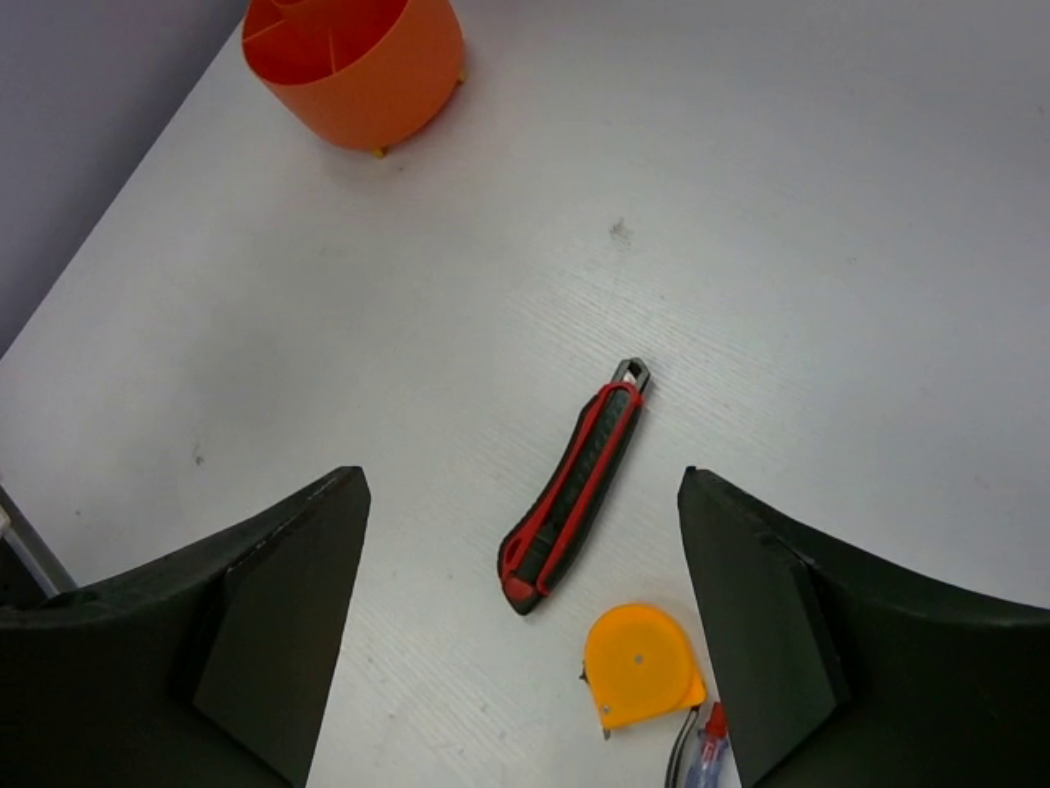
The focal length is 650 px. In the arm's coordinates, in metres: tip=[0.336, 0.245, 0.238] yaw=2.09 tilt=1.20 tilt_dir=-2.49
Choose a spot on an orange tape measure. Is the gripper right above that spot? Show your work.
Orange tape measure: at (643, 662)
Going straight down, the gripper lands at: (661, 557)
Gap right in the image: about -0.010 m
Gap up in the image: about -0.053 m
Image right, in the arm's axes = (cos(yaw), sin(yaw)) = (cos(2.09), sin(2.09)) = (-0.496, 0.868)
Image up, in the arm's axes = (-sin(yaw), cos(yaw)) = (-0.868, -0.496)
Move = gap right * image right + gap up * image up = -0.010 * (-0.496, 0.868) + (-0.053) * (-0.868, -0.496) = (0.051, 0.018) m
Target = tip + move = (0.336, 0.245) + (0.051, 0.018) = (0.387, 0.263) m
Distance to move = sqrt(0.051^2 + 0.018^2) = 0.054 m
Lined up (within 0.02 m)? 0.054 >= 0.02, so no
